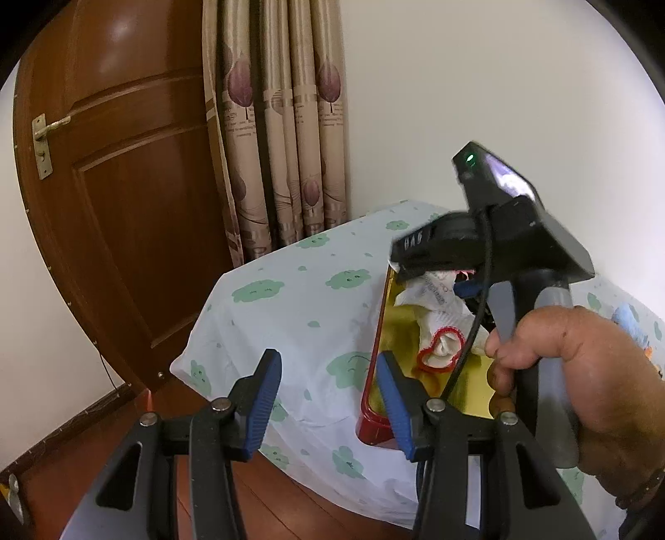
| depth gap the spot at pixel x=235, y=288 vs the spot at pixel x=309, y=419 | 12.0 cm |
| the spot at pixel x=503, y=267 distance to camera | 11.5 cm |
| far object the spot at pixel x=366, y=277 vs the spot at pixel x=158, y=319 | the spot at pixel x=158, y=319 |
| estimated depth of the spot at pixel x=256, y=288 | 34.3 cm |
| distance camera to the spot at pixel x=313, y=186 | 76.7 cm |
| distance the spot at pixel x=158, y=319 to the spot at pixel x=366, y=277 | 73.6 cm |
